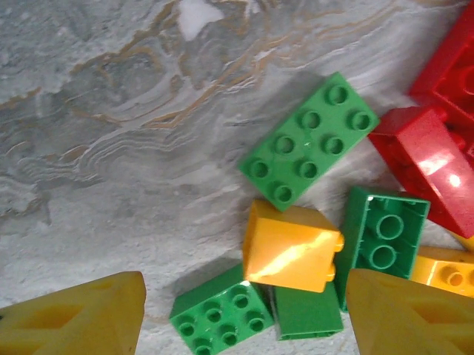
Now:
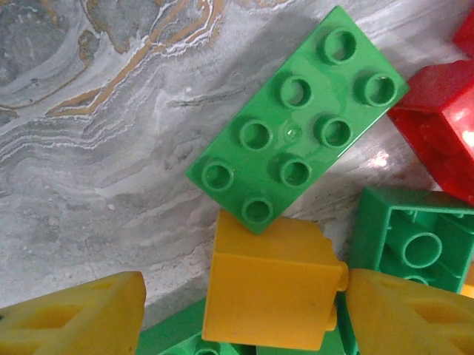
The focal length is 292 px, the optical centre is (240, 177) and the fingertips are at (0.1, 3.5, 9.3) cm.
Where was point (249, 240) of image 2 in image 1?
[277, 213]
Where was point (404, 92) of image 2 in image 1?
[376, 123]
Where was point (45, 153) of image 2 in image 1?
[135, 153]
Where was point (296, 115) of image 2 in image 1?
[311, 134]
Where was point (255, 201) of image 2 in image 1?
[283, 187]
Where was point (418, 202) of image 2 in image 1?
[387, 194]
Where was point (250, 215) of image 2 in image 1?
[279, 197]
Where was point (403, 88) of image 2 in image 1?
[376, 121]
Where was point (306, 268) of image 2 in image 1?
[315, 231]
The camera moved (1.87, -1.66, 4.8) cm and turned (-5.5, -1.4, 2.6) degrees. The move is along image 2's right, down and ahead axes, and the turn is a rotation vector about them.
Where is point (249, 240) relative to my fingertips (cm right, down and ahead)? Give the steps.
In image 1: (277, 213)
Lens distortion: small
With the camera's turn undone = (277, 213) rotated by (5.5, 1.4, -2.6) degrees = (285, 183)
Parallax in y = 183 − 240 = -57 px
Pixels from centre = 183 − 177 = 6 px
Depth = (focal length × move down − pixels from centre × move ahead) ÷ parallax = (292 × (-1.66) − 6 × 4.8) ÷ (-57) = (-484.72 − 28.8) ÷ (-57) = -513.52 ÷ (-57) = 9.0 cm
Right of the camera = (x − centre x) × depth ÷ focal length = (249 − 240) × 9.0 ÷ 292 = 0.3 cm
Down from the camera = (y − centre y) × depth ÷ focal length = (240 − 177) × 9.0 ÷ 292 = 1.9 cm
From the fingertips = (right, down, depth) − fingertips = (0.3, 1.9, 9.0) − (0.1, 3.5, 9.3) = (0.2, -1.6, -0.3) cm
Between the fingers? maybe
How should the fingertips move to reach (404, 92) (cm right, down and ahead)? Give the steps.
In image 1: (376, 123)
Lens distortion: small
With the camera's turn undone = (376, 123) rotated by (5.5, 1.4, -2.6) degrees = (385, 86)
Parallax in x = 385 − 404 = -19 px
Pixels from centre = 385 − 240 = 145 px
Depth = (focal length × move right − pixels from centre × move ahead) ÷ parallax = (292 × 1.87 − 145 × 4.8) ÷ (-19) = (546.04 − 696) ÷ (-19) = -149.96 ÷ (-19) = 7.9 cm
Right of the camera = (x − centre x) × depth ÷ focal length = (404 − 240) × 7.9 ÷ 292 = 4.4 cm
Down from the camera = (y − centre y) × depth ÷ focal length = (92 − 177) × 7.9 ÷ 292 = -2.3 cm
From the fingertips = (right, down, depth) − fingertips = (4.4, -2.3, 7.9) − (0.1, 3.5, 9.3) = (4.3, -5.8, -1.4) cm
Between the fingers? no
